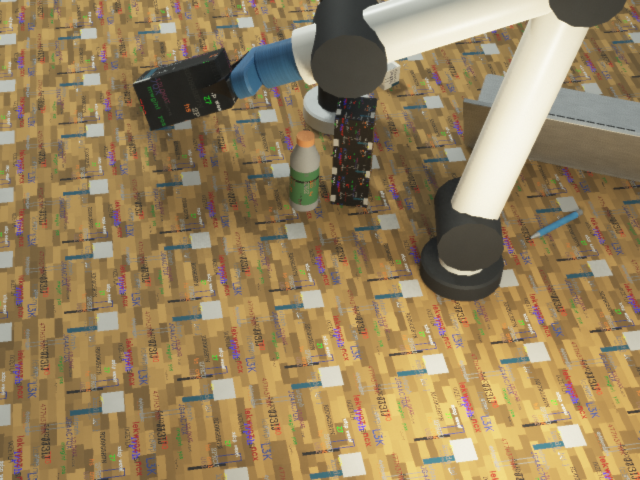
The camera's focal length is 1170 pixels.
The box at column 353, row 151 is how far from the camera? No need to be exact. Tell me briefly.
It's 2.0 m away.
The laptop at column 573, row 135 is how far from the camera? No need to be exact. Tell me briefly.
It's 2.0 m away.
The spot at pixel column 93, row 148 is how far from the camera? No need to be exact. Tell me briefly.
It's 2.1 m away.
